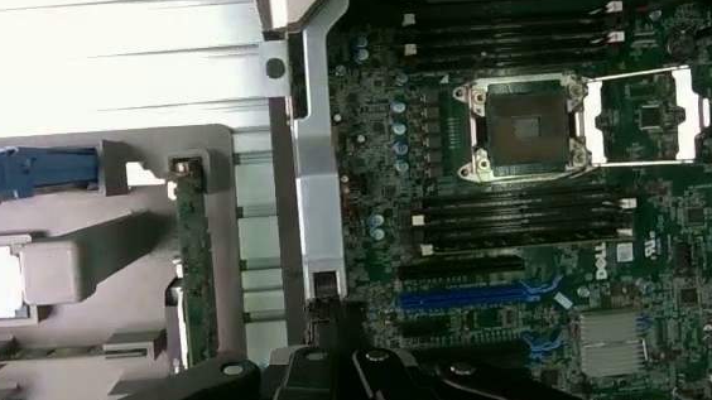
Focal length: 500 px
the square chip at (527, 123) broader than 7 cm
no
